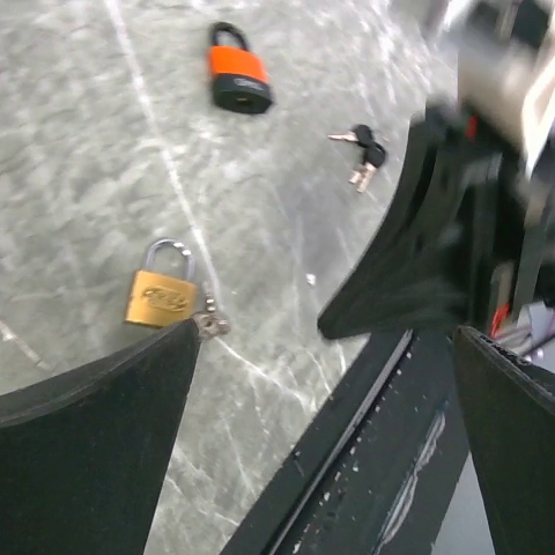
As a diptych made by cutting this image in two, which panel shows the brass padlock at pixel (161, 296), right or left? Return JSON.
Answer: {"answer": "left"}
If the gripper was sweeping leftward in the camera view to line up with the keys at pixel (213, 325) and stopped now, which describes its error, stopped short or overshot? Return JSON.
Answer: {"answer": "stopped short"}
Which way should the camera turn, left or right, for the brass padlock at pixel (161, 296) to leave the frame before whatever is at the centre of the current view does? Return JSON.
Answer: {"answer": "right"}
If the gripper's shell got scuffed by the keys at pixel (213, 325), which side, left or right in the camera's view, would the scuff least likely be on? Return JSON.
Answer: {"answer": "right"}
